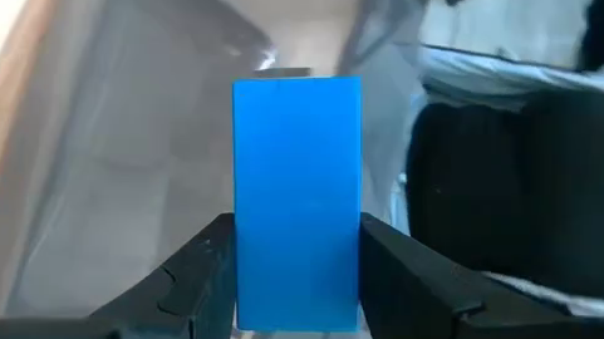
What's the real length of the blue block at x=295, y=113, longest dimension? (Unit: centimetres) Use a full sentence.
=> Tip to tip, the blue block at x=295, y=113 measures about 5.6cm.
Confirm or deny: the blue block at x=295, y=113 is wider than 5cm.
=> no
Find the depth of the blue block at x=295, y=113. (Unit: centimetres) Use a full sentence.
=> The blue block at x=295, y=113 appears at a camera distance of 9.0cm.
